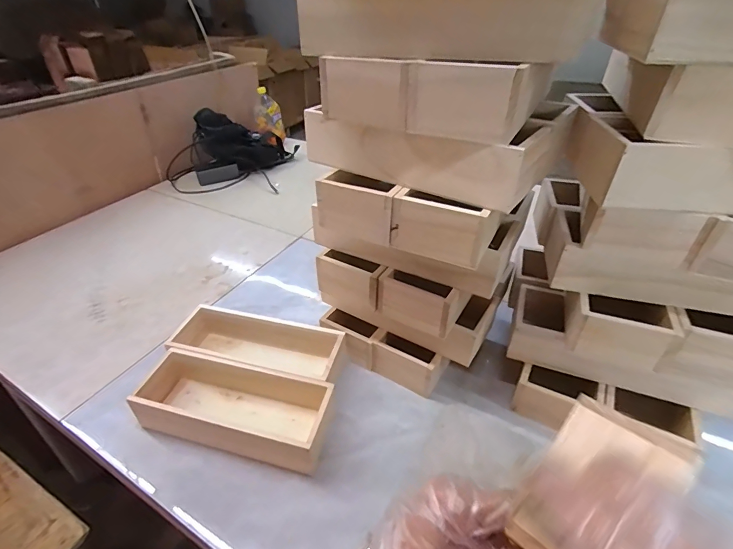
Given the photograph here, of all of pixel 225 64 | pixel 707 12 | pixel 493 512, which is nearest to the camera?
pixel 493 512

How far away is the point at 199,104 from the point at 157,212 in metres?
0.439

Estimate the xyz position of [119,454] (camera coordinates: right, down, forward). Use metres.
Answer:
(-0.353, 0.256, 0.539)

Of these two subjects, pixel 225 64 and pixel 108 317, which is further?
pixel 225 64

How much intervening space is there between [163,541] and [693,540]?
1.283m

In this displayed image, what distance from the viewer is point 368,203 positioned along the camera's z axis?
0.454 m

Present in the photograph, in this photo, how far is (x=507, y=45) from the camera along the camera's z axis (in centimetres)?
35.5

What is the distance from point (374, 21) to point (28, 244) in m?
1.083

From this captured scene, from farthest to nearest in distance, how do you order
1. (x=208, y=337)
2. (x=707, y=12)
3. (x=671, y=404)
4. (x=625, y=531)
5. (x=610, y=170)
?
1. (x=208, y=337)
2. (x=671, y=404)
3. (x=610, y=170)
4. (x=707, y=12)
5. (x=625, y=531)

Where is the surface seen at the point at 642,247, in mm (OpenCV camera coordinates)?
(296, -29, 444)

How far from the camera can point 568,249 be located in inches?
18.92

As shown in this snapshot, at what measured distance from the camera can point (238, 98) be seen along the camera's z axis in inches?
55.51

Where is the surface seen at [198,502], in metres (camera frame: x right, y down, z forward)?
(-0.211, 0.286, 0.479)

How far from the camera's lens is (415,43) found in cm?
38.0

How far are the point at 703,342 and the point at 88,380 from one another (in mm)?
863

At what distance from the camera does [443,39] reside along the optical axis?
36.9 cm

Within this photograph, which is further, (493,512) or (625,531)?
(493,512)

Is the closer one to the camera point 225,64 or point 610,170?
point 610,170

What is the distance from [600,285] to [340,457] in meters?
0.393

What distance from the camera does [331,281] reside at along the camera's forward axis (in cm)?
60.0

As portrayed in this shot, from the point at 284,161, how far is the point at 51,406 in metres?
1.058

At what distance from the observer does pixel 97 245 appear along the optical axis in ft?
3.211

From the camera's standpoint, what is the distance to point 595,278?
485mm
